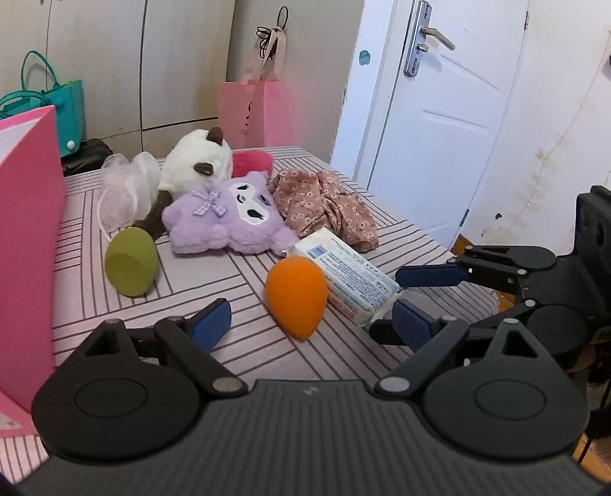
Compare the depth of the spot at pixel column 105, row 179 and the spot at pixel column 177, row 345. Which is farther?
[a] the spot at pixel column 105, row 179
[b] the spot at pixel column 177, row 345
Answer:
a
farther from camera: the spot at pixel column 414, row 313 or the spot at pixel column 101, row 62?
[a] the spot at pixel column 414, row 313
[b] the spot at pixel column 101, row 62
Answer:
b
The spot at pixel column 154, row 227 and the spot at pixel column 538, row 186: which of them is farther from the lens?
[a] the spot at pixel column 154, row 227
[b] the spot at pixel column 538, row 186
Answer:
b
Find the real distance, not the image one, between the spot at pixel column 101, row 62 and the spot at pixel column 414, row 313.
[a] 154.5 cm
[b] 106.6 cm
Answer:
b
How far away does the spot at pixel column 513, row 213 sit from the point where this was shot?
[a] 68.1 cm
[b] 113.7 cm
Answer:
b
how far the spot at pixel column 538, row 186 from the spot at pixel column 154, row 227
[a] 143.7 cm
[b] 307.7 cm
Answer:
a
